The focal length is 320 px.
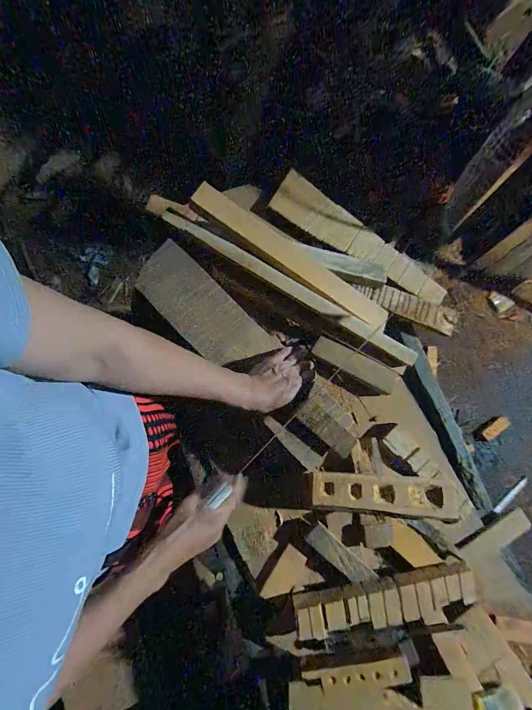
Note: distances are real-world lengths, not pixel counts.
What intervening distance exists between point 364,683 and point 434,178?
2.867 feet

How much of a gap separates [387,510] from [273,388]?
292 mm

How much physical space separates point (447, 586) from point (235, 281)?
0.614 meters

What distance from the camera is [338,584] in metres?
0.522

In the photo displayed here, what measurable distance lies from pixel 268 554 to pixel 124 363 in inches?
17.25

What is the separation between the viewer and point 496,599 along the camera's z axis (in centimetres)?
57.1

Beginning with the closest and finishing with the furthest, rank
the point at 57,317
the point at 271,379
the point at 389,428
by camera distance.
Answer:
the point at 57,317
the point at 271,379
the point at 389,428

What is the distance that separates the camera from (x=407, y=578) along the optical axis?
0.523 m

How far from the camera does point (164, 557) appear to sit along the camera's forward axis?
370 mm

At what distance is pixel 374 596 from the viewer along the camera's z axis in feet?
1.658

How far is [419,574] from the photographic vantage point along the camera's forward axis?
0.526m

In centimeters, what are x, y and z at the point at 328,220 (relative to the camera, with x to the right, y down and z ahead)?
(13.0, -28.2, 66.3)

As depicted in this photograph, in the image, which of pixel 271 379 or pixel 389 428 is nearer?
pixel 271 379

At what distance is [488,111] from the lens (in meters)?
0.512

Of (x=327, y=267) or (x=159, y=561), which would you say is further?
(x=327, y=267)

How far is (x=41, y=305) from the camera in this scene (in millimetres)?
243

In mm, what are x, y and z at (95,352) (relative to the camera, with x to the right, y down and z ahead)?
(-161, -2, 298)

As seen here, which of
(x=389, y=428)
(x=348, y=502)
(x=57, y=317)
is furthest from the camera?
(x=389, y=428)

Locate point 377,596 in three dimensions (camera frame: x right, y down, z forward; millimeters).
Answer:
(178, 386, 504)

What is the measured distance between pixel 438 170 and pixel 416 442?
519 mm

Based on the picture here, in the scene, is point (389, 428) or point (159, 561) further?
point (389, 428)

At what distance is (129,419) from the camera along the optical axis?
36.2 centimetres

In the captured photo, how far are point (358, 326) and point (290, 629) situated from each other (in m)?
0.520
